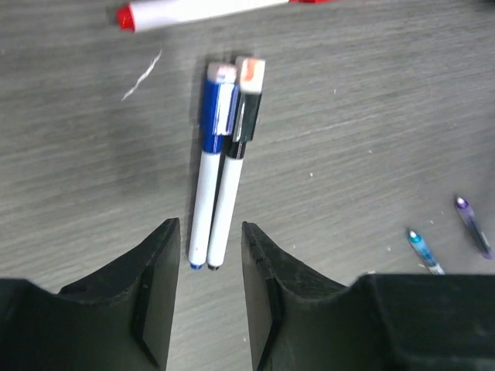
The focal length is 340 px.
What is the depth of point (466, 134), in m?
0.240
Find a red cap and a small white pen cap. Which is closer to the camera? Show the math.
Red cap: at (124, 15), depth ≈ 12.0 cm
Small white pen cap: at (250, 66), depth ≈ 14.4 cm
Compare the depths: 12.0 < 14.4
Answer: red cap
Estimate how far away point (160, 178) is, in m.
0.165
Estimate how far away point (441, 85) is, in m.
0.208
